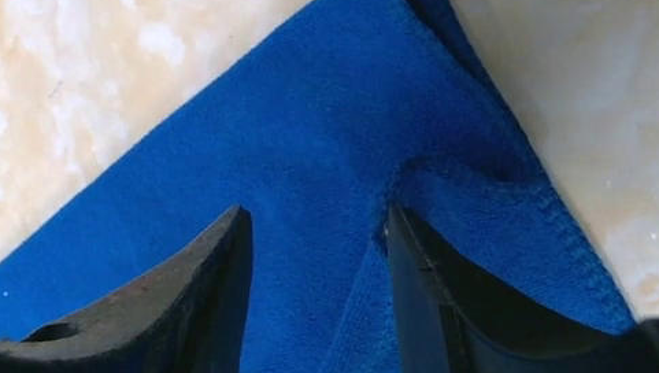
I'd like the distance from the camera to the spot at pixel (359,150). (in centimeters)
18.9
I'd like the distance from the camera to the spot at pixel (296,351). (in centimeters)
22.3
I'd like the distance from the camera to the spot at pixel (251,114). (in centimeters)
20.6
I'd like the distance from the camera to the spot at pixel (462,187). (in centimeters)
17.2
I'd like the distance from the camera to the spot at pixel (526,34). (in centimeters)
15.7
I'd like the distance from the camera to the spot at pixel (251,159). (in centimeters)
21.3
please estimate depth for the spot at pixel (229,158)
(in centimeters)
21.8
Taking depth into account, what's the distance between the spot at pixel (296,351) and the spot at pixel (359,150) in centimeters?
8.2
